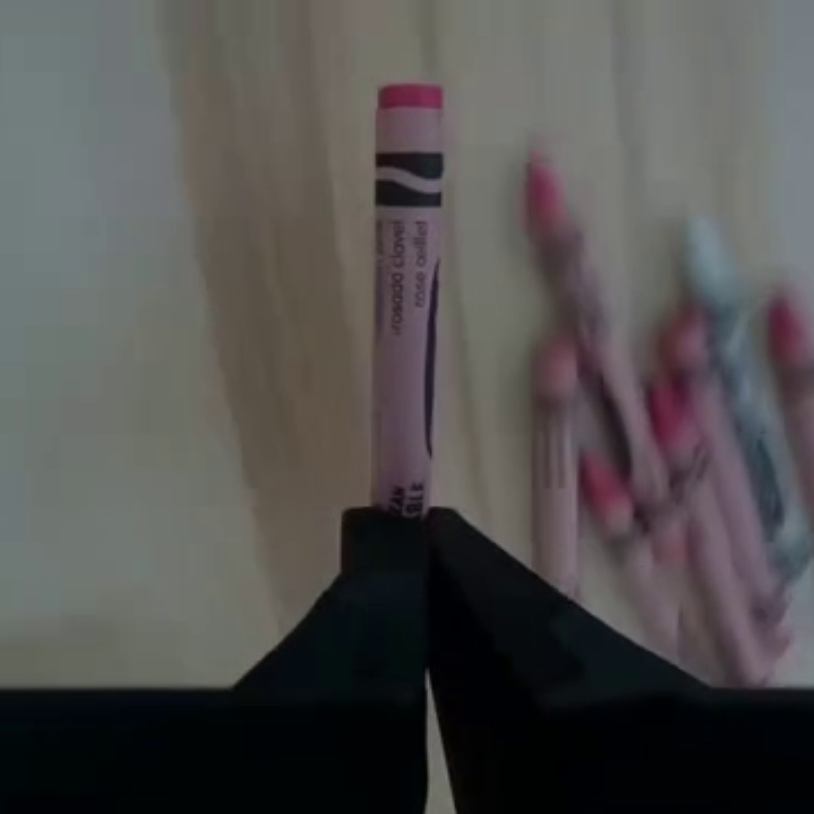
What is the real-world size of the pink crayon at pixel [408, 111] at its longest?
0.055 m.
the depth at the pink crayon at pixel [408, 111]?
0.090 m.
